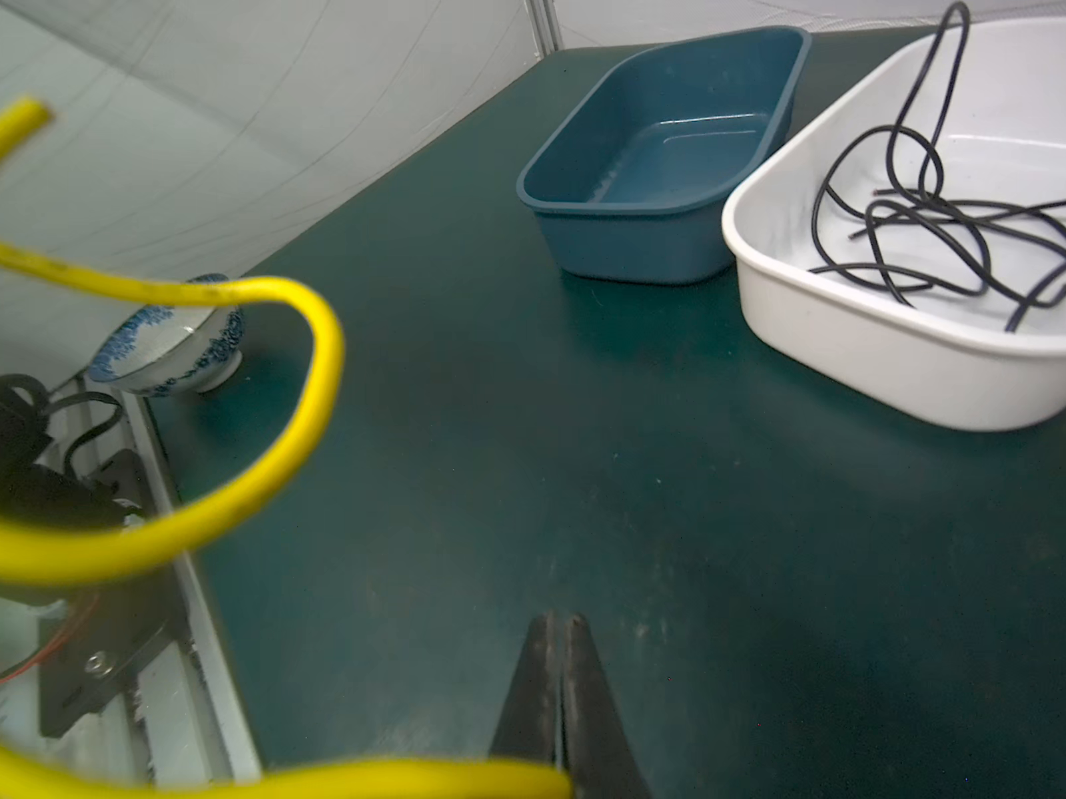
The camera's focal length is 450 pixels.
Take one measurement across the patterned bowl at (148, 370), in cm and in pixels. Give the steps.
Physical size ~ 11.8 cm
Edge pixels: (99, 350), (239, 352)
Size in the image = sqrt((239 - 99)**2 + (352 - 350)**2) = 140 px
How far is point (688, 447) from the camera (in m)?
0.229
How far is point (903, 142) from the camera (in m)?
0.303
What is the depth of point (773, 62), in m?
0.368
